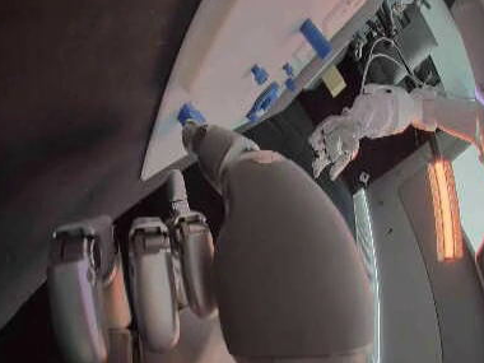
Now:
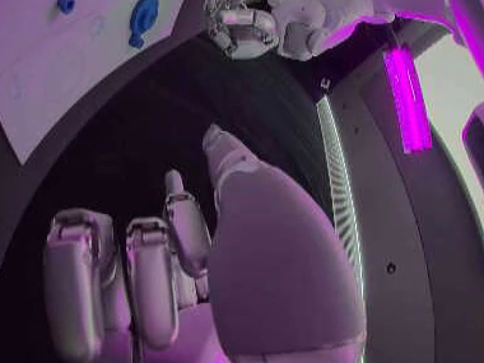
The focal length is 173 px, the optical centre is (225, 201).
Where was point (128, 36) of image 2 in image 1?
[248, 110]
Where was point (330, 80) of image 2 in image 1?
[370, 175]
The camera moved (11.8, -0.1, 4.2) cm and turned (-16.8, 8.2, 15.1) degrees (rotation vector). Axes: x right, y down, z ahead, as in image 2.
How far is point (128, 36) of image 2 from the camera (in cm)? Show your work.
Same point in image 1: (248, 110)
Lens distortion: too large to triangulate
Estimated depth: about 20.9 cm
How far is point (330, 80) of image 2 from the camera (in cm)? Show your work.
Same point in image 1: (370, 175)
Lens distortion: too large to triangulate
Estimated depth: about 238.7 cm
